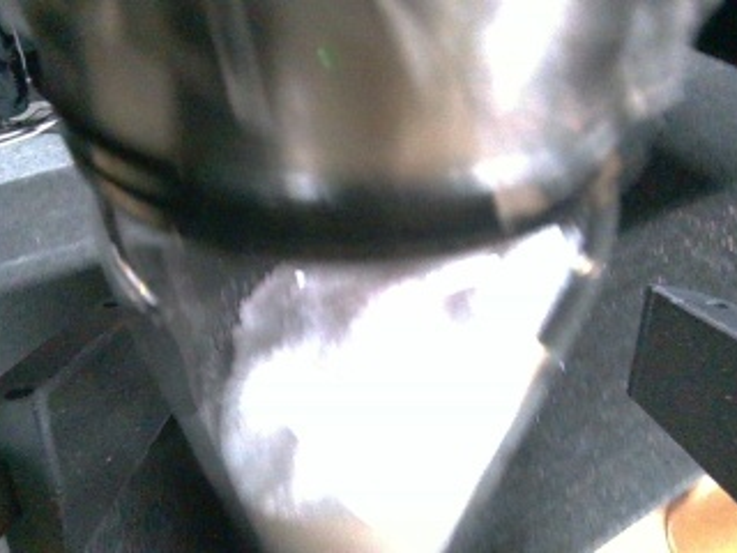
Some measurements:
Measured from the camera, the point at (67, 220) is 20.5 cm away.
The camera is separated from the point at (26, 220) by 20.3 cm.
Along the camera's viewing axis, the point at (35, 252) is 19.1 cm out.
